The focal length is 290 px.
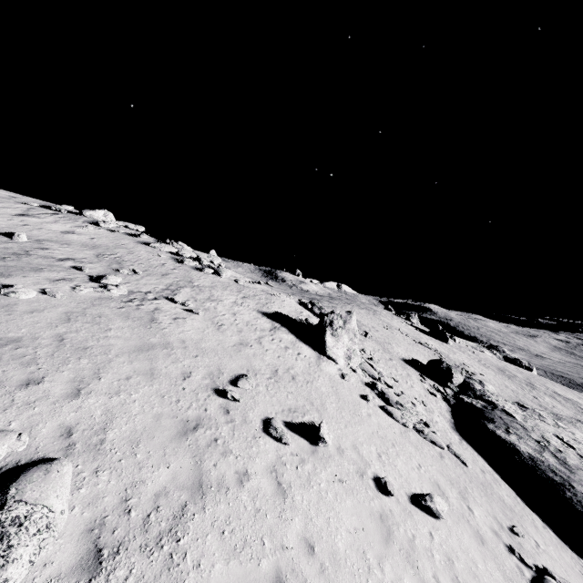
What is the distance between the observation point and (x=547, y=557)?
10188 millimetres

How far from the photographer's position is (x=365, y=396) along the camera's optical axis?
49.4ft

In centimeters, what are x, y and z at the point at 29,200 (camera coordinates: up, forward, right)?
(750, 2411, -2166)

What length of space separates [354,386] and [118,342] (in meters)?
11.6

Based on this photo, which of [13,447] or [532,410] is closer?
[13,447]

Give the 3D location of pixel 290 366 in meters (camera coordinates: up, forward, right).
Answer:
(-3.70, 14.35, -0.07)

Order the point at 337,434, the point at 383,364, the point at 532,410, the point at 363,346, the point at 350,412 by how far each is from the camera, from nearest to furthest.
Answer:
the point at 337,434
the point at 350,412
the point at 383,364
the point at 363,346
the point at 532,410

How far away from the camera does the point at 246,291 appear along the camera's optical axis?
22.2 meters

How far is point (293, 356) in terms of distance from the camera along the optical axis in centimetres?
1555

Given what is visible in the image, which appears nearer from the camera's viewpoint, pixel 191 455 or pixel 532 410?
pixel 191 455

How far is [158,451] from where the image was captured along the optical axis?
7.06m

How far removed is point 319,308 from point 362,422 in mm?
13619

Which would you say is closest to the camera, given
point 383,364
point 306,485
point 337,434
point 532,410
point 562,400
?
point 306,485

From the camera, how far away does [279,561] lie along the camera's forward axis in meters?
5.85

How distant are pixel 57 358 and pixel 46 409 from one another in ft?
7.30

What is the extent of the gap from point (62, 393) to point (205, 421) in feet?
12.3

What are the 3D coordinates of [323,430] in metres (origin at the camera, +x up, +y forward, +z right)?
(-4.77, 10.00, 1.11)

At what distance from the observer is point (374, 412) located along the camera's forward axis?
14273 mm

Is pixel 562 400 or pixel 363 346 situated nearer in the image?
pixel 363 346

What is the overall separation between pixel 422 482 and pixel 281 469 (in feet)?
19.8

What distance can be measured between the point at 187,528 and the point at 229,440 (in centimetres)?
263

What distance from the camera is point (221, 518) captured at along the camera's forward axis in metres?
6.17

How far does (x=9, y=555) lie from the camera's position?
424cm
